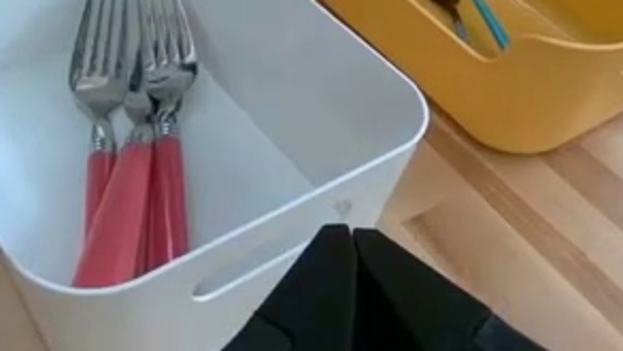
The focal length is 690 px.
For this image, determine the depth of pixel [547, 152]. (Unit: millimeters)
345
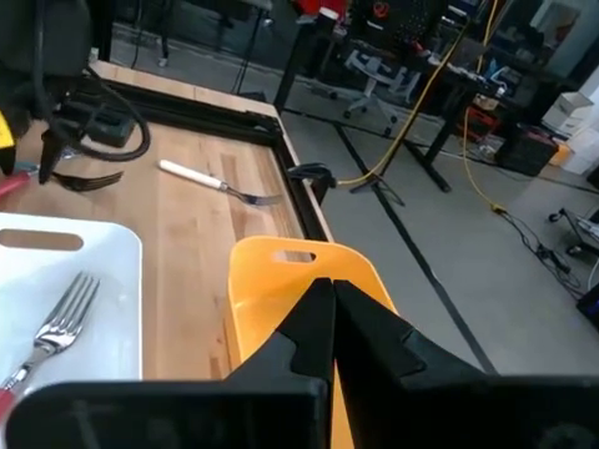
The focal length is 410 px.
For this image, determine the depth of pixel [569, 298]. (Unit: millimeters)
2581
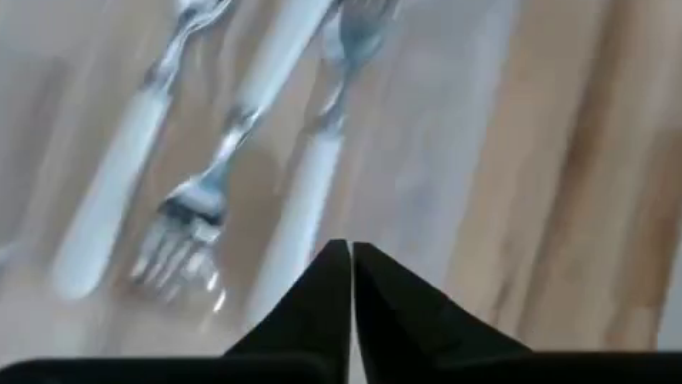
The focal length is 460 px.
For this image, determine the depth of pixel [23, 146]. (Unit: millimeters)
171
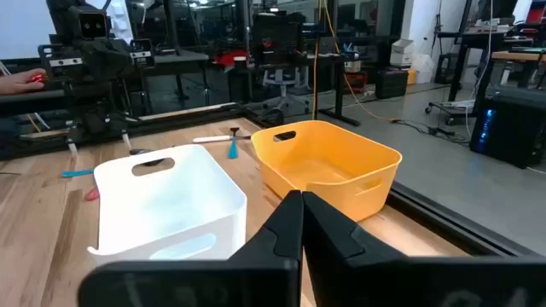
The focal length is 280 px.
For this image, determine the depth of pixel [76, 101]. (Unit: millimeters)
592
